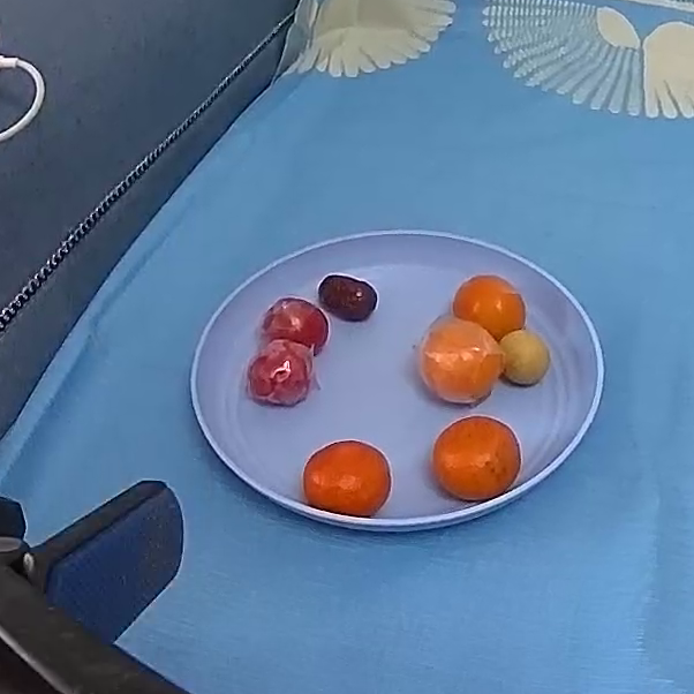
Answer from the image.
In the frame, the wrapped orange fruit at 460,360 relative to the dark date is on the right.
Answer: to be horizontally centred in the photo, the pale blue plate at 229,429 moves right.
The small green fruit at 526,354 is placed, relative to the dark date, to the right in this shot.
